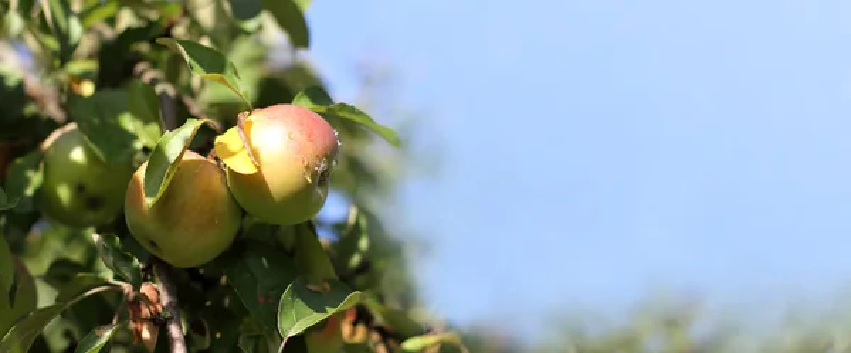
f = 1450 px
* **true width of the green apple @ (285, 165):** 0.070 m
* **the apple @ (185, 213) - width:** 0.067 m
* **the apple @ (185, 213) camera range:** 0.853 m
